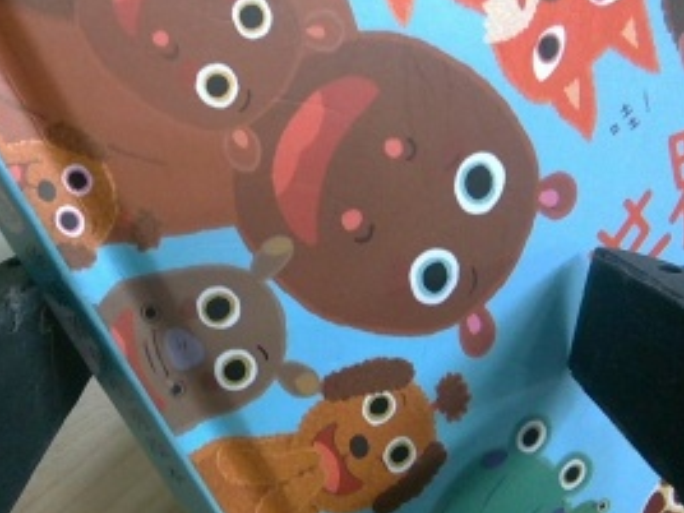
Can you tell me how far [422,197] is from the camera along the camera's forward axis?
8.2cm

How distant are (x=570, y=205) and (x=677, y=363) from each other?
29mm

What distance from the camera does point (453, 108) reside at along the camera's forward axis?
0.270 feet

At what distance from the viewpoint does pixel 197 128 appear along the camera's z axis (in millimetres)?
69

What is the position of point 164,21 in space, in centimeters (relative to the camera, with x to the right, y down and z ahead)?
(-2.2, -2.8, 6.5)

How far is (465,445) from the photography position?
94mm

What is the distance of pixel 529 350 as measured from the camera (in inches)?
3.75

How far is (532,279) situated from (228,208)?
0.166 feet

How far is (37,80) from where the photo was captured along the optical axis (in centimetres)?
6.7

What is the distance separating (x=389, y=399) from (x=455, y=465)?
18 millimetres

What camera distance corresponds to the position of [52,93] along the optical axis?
6.8cm

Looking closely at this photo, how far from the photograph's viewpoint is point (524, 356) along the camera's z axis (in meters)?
0.10

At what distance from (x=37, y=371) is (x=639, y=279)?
0.09 meters

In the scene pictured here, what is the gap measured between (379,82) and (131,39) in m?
0.03

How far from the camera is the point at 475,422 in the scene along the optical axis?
0.308 ft

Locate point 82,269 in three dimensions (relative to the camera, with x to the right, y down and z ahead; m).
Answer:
(-0.036, 0.002, 0.073)

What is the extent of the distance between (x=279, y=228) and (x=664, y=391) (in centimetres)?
5.5

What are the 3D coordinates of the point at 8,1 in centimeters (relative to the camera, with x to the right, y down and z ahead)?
(-3.8, -2.9, 5.9)
